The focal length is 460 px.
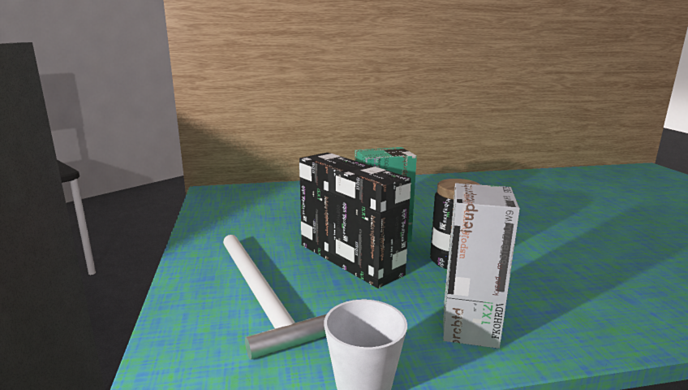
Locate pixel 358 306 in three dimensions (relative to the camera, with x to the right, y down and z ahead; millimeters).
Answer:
(16, 127, 525)

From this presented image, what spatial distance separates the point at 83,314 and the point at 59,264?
196mm

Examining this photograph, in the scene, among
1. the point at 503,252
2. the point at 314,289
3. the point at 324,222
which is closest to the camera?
the point at 503,252

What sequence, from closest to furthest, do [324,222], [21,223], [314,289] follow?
[314,289] → [324,222] → [21,223]

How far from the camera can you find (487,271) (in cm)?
54.2

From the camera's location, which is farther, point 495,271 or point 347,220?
point 347,220

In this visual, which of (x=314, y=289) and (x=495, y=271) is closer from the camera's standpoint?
(x=495, y=271)

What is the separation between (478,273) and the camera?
21.45 inches

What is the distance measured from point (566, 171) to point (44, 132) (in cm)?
133.4

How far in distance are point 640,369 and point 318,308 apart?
0.40 metres

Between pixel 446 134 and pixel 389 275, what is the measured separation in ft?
2.09

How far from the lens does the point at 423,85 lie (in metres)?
1.19

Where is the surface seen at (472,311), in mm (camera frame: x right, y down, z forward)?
(157, 142, 563)

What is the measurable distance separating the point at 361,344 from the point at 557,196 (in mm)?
776

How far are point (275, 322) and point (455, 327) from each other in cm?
22.8

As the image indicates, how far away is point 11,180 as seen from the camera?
0.89m

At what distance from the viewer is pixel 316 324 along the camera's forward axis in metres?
0.58

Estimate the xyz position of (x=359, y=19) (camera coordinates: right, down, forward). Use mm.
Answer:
(38, -420, 1102)

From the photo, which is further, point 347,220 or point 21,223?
point 21,223

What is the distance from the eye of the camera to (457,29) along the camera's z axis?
3.787ft

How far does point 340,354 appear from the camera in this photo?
462mm

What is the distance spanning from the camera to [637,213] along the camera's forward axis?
1006 millimetres

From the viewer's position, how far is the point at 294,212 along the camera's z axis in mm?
997
